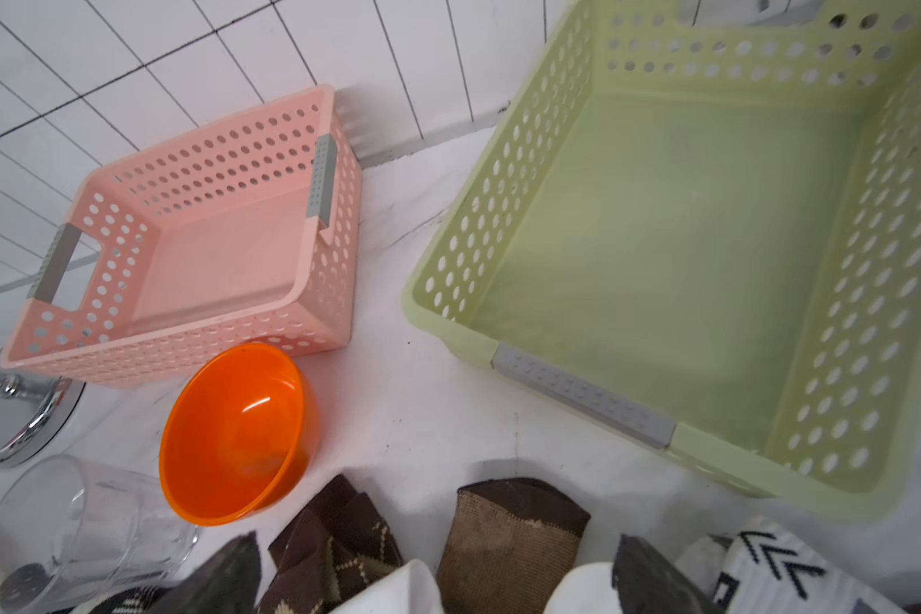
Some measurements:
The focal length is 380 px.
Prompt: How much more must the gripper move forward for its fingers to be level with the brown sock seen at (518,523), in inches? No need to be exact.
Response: 3in

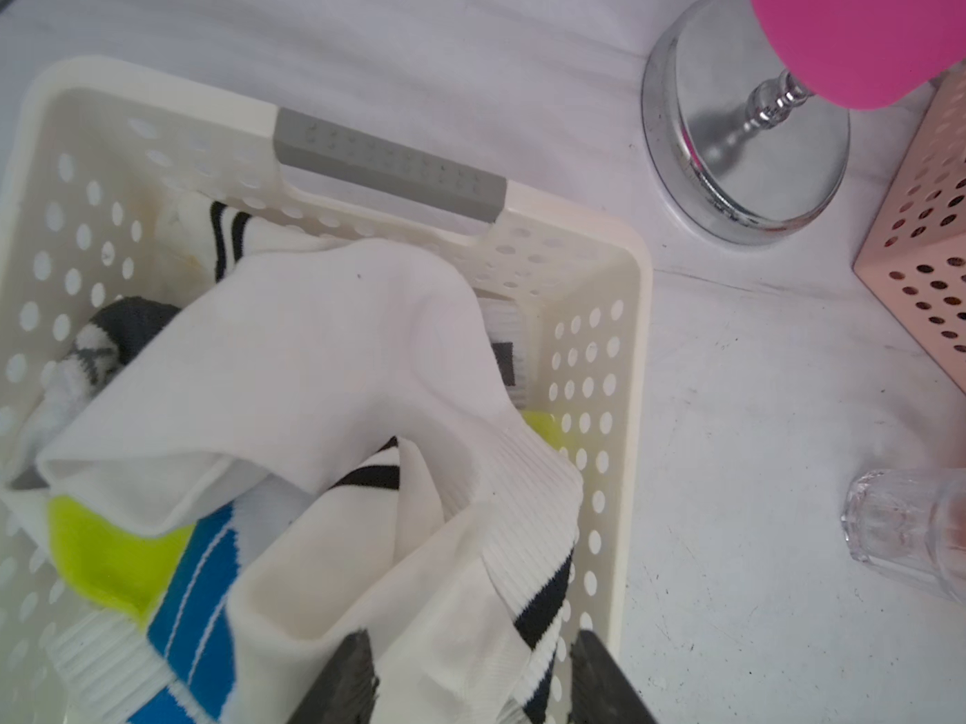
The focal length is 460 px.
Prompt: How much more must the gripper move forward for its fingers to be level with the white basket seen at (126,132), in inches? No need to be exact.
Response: 4in

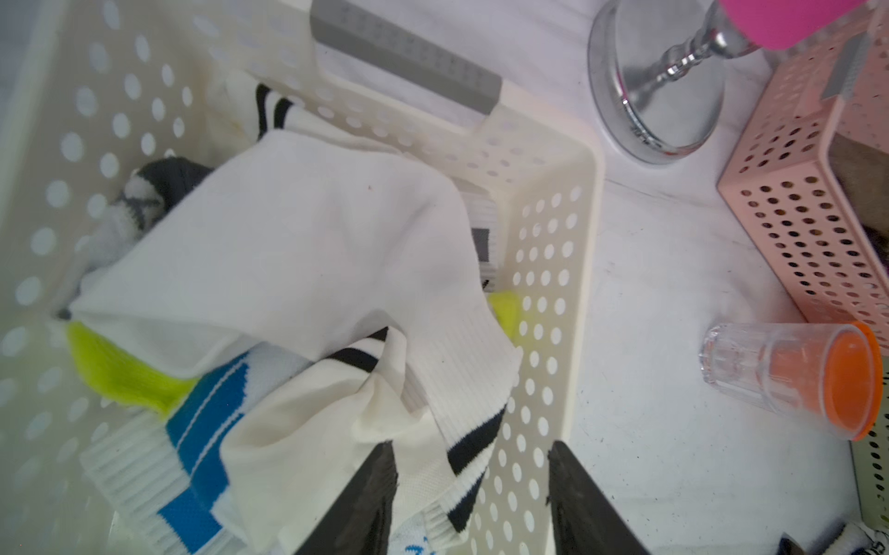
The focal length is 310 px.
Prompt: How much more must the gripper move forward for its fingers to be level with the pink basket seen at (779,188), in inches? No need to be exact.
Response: 9in

